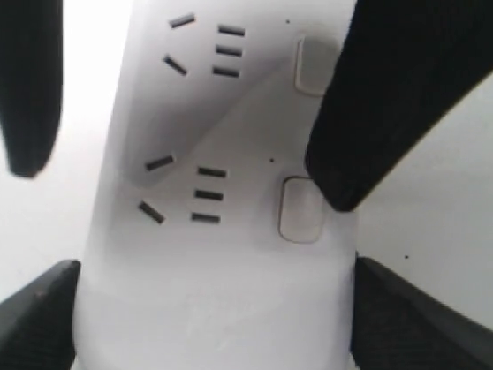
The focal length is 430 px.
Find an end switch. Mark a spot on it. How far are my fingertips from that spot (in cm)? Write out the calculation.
Where the fingertips would meet: pixel (218, 308), depth ≈ 12.0 cm
End switch: pixel (301, 211), depth ≈ 10.9 cm
Ahead = object depth - fingertip depth = 10.9 - 12.0 = -1.1 cm
Right of the fingertips ≈ 2.1 cm
Down from the fingertips ≈ -2.7 cm
Straight-line distance = √(ahead² + right² + down²) = √((-1.1)² + 2.1² + (-2.7)²) = 3.6 cm
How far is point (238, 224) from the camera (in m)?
0.107
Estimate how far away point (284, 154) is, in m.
0.112
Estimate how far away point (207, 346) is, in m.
0.102
